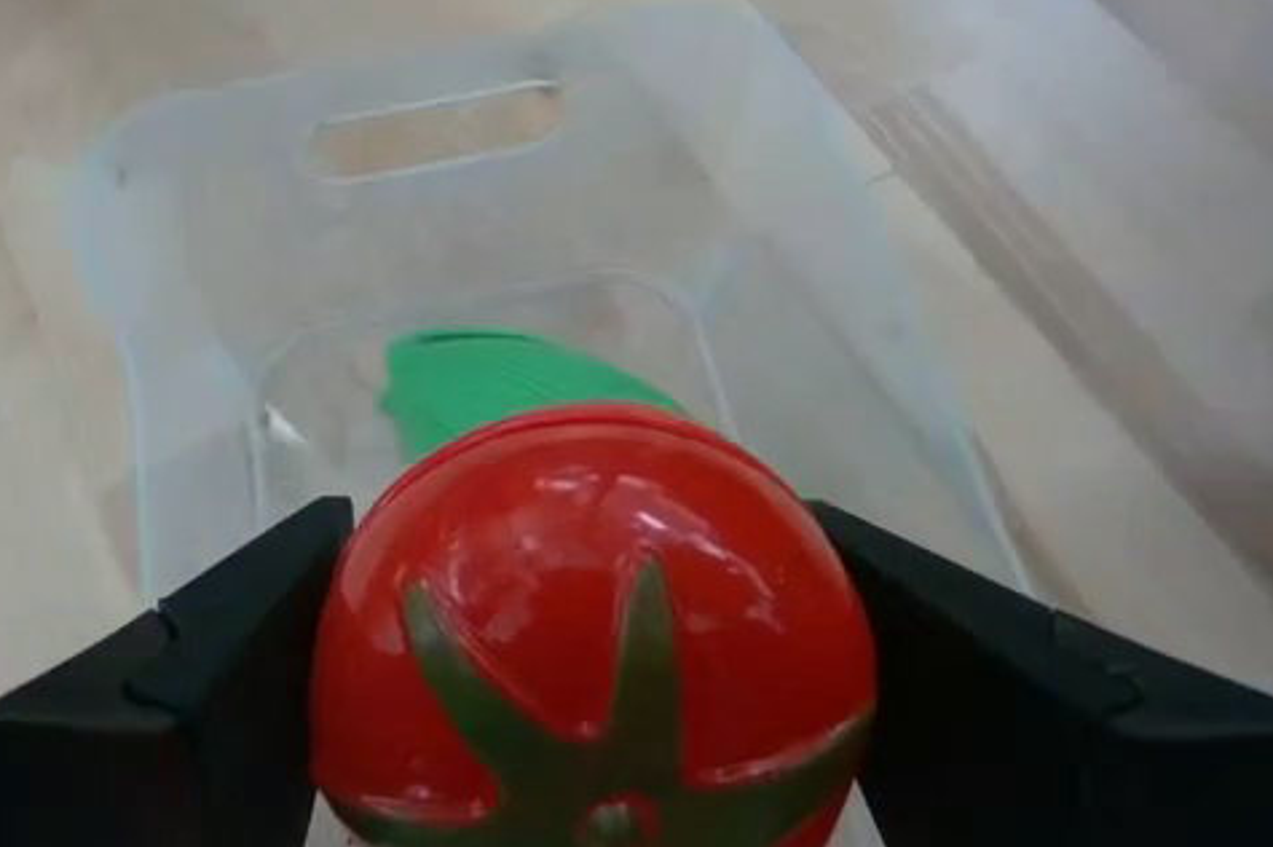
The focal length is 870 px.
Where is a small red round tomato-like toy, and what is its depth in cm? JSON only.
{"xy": [593, 682], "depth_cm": 6.7}
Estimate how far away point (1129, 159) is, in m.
0.24
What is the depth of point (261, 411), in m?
0.22
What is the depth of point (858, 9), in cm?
26.9
